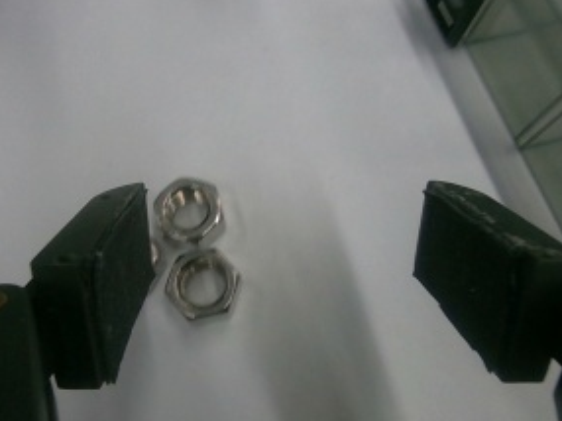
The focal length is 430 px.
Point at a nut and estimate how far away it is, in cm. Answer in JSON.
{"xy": [199, 260], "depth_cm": 13.5}
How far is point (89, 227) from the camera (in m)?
0.081
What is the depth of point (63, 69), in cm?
16.8
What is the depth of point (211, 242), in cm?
14.4
